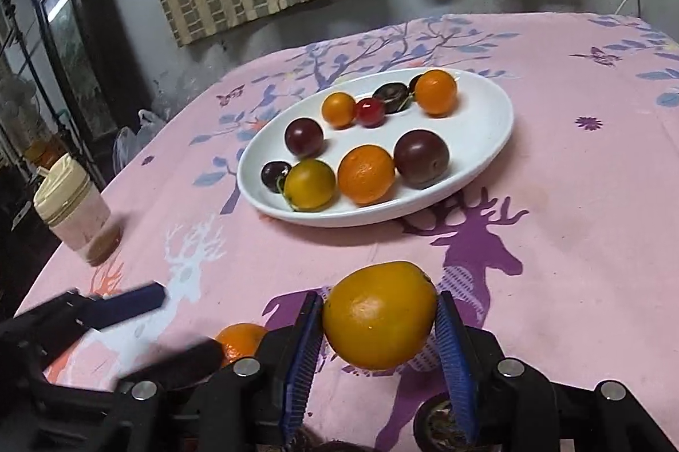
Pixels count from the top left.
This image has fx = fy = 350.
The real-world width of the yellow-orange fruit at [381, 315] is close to 4cm.
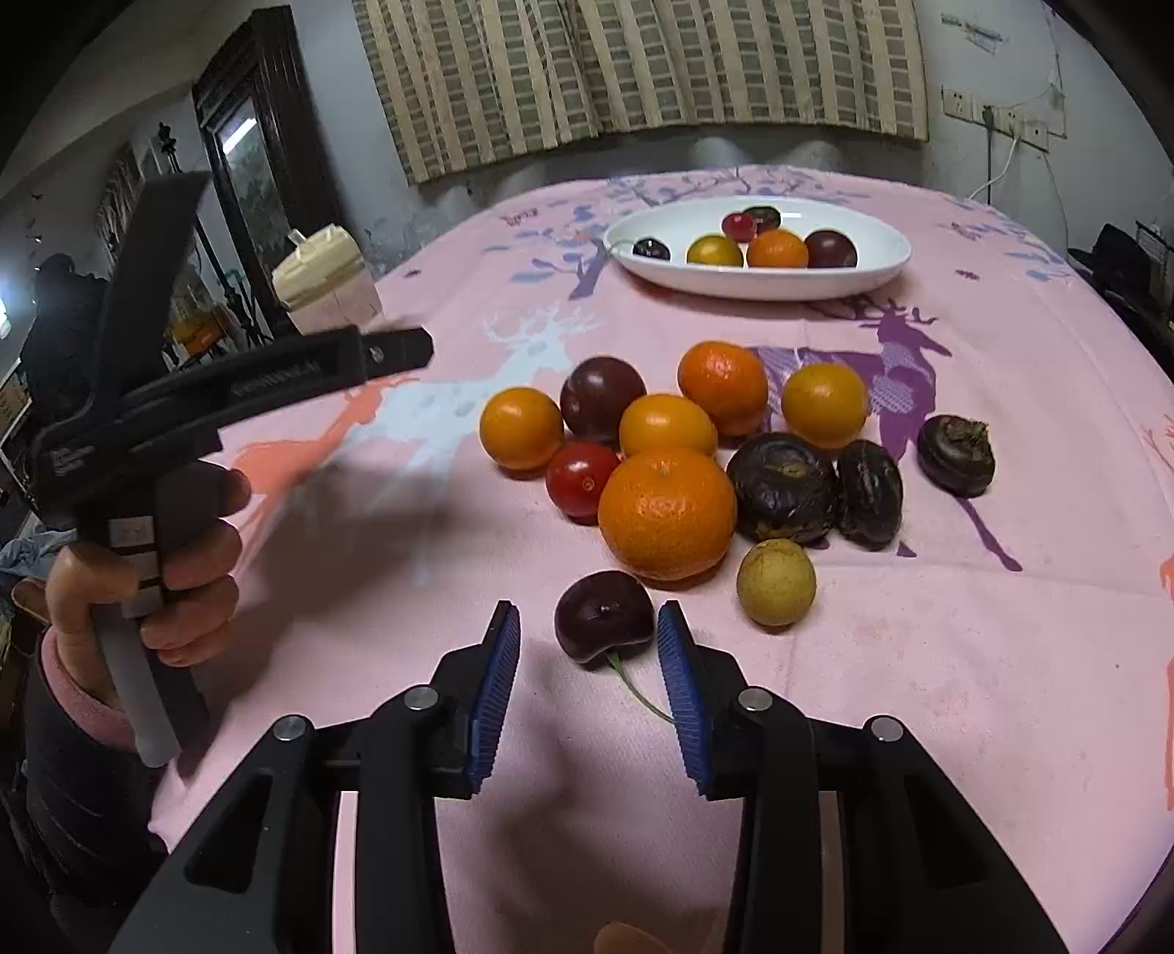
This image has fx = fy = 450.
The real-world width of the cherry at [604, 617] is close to 3cm.
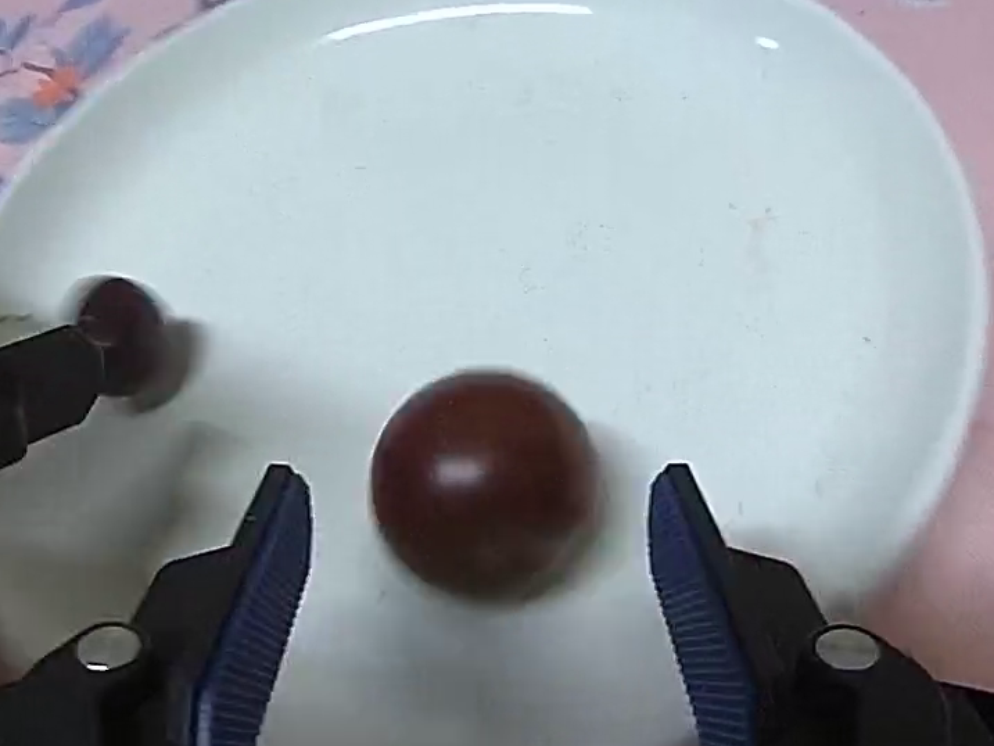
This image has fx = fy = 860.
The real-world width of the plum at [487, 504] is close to 4cm.
